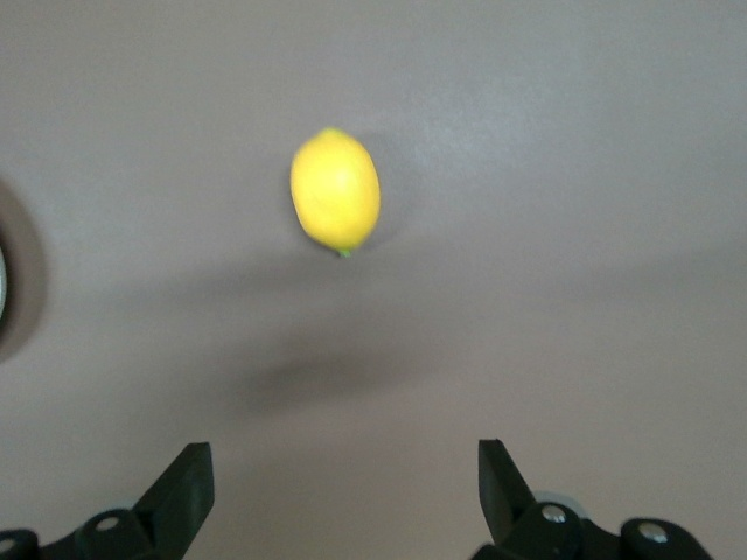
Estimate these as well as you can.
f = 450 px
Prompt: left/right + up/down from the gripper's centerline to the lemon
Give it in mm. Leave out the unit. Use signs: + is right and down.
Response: -15, -103

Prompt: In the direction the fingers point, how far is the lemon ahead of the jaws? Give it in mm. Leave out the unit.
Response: 149

